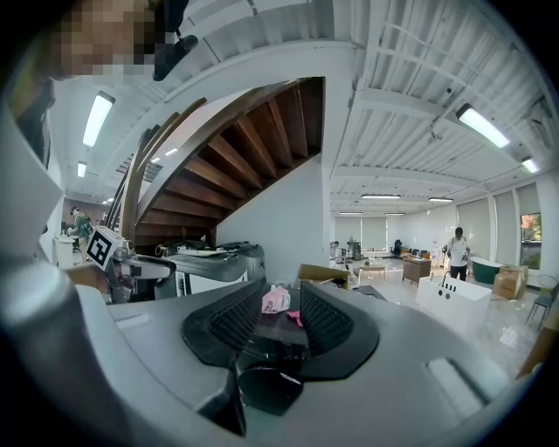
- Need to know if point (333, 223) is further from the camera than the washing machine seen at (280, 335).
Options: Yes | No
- Yes
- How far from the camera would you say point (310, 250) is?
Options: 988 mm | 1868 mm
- 1868 mm
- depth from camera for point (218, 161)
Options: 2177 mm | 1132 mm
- 1132 mm
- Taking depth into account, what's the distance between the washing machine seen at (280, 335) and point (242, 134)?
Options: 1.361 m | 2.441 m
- 1.361 m
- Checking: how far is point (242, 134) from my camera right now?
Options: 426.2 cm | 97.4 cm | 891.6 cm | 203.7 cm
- 97.4 cm
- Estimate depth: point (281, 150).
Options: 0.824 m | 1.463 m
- 1.463 m
